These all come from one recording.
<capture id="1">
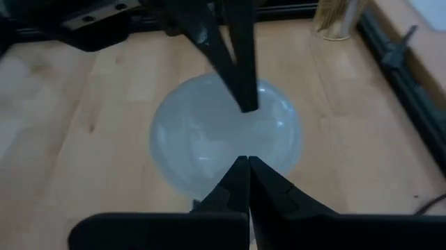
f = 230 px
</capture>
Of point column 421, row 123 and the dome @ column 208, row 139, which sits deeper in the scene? point column 421, row 123
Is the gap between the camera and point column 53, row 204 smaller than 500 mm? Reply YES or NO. YES
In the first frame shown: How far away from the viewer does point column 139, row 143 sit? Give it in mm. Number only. 329
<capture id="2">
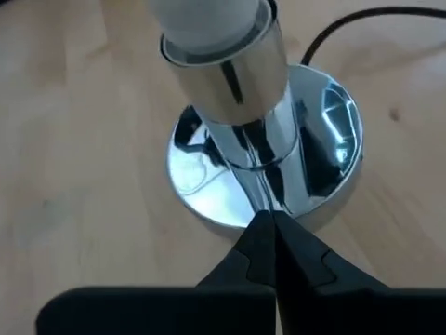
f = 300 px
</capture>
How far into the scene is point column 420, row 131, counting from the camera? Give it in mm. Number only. 141
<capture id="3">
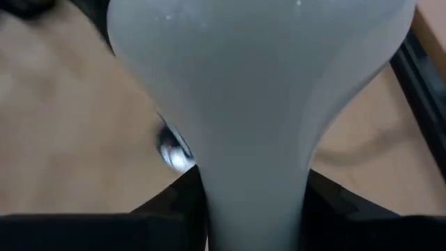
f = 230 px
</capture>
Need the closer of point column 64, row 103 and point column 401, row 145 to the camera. point column 401, row 145
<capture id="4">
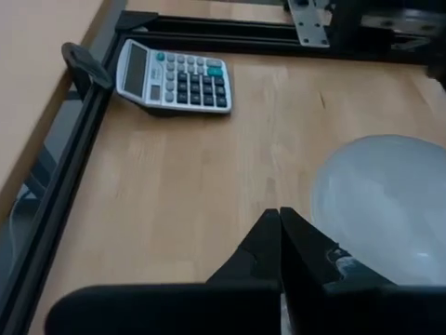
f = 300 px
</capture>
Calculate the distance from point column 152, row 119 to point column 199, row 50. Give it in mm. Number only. 168
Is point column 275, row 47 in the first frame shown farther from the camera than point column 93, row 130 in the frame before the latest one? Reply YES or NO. YES
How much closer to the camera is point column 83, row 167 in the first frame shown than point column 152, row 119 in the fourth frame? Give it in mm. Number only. 80
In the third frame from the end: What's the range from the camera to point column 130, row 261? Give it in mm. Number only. 155
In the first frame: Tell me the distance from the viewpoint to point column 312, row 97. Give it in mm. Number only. 357
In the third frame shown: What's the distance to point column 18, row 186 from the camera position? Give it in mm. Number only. 291
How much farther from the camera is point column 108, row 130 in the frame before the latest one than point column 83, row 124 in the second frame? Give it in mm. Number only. 88
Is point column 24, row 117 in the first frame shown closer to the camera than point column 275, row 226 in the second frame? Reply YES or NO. NO
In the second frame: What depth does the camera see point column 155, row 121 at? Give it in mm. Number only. 205
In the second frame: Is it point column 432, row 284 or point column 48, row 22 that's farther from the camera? point column 48, row 22
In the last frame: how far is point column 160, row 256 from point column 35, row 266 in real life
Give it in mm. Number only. 99
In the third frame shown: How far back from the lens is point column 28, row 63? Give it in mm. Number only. 405
